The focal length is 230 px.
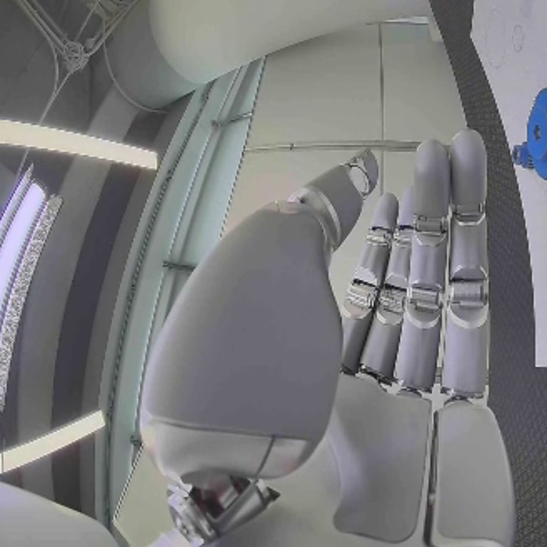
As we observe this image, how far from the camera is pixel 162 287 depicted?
1741 mm

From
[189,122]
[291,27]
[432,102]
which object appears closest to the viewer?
[432,102]

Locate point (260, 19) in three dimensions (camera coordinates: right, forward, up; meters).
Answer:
(-0.129, 1.019, 1.200)

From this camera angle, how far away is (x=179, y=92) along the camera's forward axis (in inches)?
64.89

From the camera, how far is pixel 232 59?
52.53 inches

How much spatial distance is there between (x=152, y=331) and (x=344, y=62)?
6.720ft

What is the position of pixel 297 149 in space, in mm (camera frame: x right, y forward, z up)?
(123, 1172, 549)

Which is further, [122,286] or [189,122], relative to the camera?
[189,122]

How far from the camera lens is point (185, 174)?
1950mm

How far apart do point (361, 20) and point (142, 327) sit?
2.190 meters

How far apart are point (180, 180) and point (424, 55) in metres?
2.045

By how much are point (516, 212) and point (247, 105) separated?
7.533ft

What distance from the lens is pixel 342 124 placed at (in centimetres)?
107.8

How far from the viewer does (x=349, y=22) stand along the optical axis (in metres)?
0.925

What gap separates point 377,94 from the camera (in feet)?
3.320

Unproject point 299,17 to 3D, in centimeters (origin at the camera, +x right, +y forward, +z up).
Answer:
(10.0, 97.0, 117.7)

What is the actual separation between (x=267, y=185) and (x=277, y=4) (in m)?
0.863

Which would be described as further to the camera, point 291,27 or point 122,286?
point 122,286

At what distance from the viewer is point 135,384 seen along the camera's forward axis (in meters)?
1.520

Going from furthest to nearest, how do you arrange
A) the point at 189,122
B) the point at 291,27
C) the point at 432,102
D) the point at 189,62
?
the point at 189,122 → the point at 189,62 → the point at 291,27 → the point at 432,102

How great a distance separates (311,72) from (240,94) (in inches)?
44.38

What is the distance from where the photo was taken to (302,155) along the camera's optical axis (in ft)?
3.773
